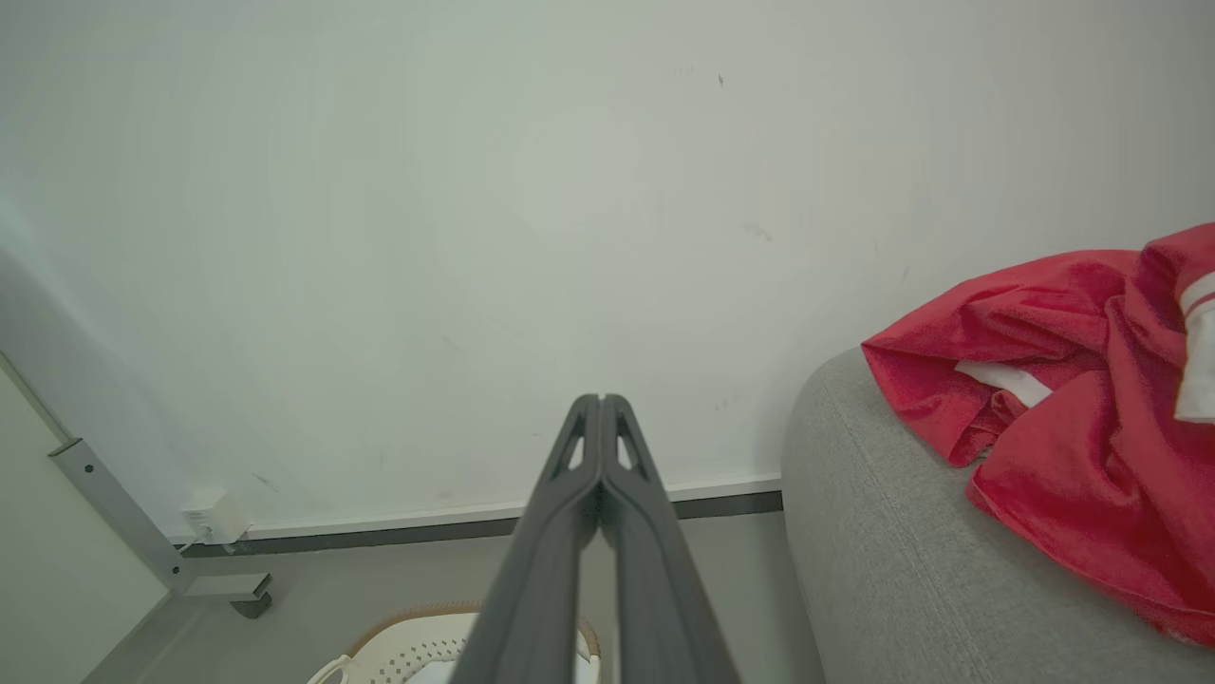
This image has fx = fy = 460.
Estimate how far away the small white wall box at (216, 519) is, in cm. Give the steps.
Physical size ≈ 11.6 cm
Edge pixels: (199, 491), (231, 543)
Apparent size = √((231 - 199)² + (543 - 491)²) = 61 px
Distance = focal length × physical size / apparent size = 460 × 11.6 / 61 = 87.5 cm
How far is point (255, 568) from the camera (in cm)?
88.7
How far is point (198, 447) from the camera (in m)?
0.819
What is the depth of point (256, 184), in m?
0.576
